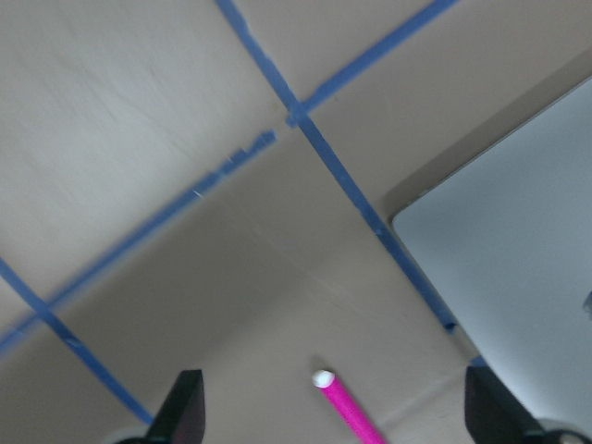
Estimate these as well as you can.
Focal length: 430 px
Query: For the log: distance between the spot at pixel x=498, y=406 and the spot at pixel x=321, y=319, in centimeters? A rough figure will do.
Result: 22 cm.
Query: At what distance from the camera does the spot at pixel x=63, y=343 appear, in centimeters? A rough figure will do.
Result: 33 cm.
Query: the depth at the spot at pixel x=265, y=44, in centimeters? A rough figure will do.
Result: 29 cm.
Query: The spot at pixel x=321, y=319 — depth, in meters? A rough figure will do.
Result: 0.34 m.
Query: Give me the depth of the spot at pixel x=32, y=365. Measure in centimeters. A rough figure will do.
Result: 33 cm.
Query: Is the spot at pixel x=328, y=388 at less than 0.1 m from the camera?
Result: Nope.
